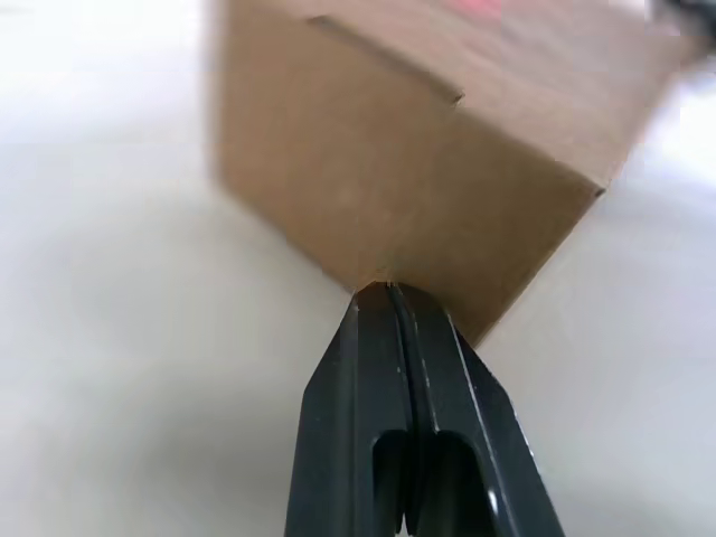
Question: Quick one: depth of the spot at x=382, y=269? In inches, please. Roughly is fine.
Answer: 4 in

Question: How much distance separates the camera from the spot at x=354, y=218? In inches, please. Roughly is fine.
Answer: 4 in

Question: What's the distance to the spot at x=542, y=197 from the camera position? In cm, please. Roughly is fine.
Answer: 7 cm

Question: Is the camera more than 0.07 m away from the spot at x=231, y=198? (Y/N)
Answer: Y

